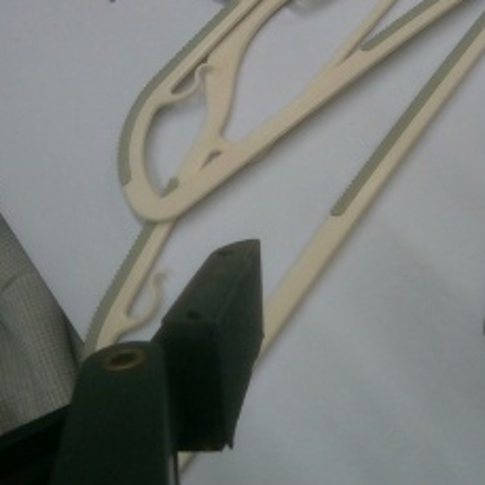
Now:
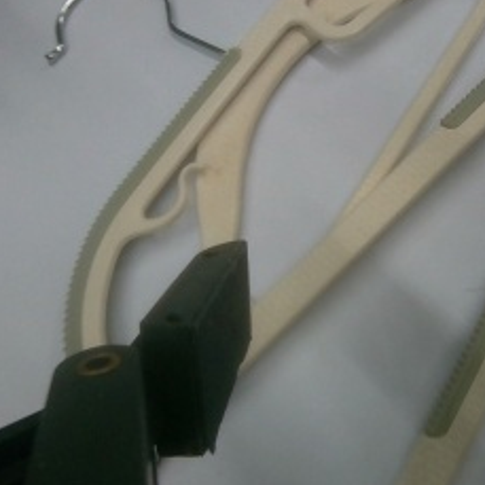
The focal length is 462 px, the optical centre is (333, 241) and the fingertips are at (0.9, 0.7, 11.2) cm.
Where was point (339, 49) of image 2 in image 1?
[306, 4]
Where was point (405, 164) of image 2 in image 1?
[337, 70]
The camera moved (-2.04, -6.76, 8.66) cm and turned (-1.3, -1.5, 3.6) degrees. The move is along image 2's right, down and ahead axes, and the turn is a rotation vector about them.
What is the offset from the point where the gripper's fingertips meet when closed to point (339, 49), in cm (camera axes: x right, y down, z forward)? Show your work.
In image 1: (306, 4)
Lens distortion: small
Corrected for the turn = (306, 4) rotated by (1.3, 1.5, -3.6) degrees = (303, -7)
Disparity in y = -7 − 49 = -56 px
Pixels from centre = -7 − 241 = -248 px
Depth = (focal length × move down − pixels from centre × move ahead) ÷ disparity = (462 × (-6.76) − (-248) × 8.66) ÷ (-56) = (-3123.12 − (-2147.68)) ÷ (-56) = -975.44 ÷ (-56) = 17.4 cm
Right of the camera = (x − centre x) × depth ÷ focal length = (339 − 333) × 17.4 ÷ 462 = 0.2 cm
Down from the camera = (y − centre y) × depth ÷ focal length = (49 − 241) × 17.4 ÷ 462 = -7.2 cm
From the fingertips = (right, down, depth) − fingertips = (0.2, -7.2, 17.4) − (0.9, 0.7, 11.2) = (-0.7, -7.9, 6.2) cm
Would closing now pinch that exact spot? no
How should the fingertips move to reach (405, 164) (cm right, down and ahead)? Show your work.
In image 1: (337, 70)
Lens distortion: small
Corrected for the turn = (337, 70) rotated by (1.3, 1.5, -3.6) degrees = (338, 58)
Disparity in y = 58 − 164 = -106 px
Pixels from centre = 58 − 241 = -183 px
Depth = (focal length × move down − pixels from centre × move ahead) ÷ disparity = (462 × (-6.76) − (-183) × 8.66) ÷ (-106) = (-3123.12 − (-1584.78)) ÷ (-106) = -1538.34 ÷ (-106) = 14.5 cm
Right of the camera = (x − centre x) × depth ÷ focal length = (405 − 333) × 14.5 ÷ 462 = 2.3 cm
Down from the camera = (y − centre y) × depth ÷ focal length = (164 − 241) × 14.5 ÷ 462 = -2.4 cm
From the fingertips = (right, down, depth) − fingertips = (2.3, -2.4, 14.5) − (0.9, 0.7, 11.2) = (1.4, -3.1, 3.3) cm
Would closing now pinch that exact spot? no
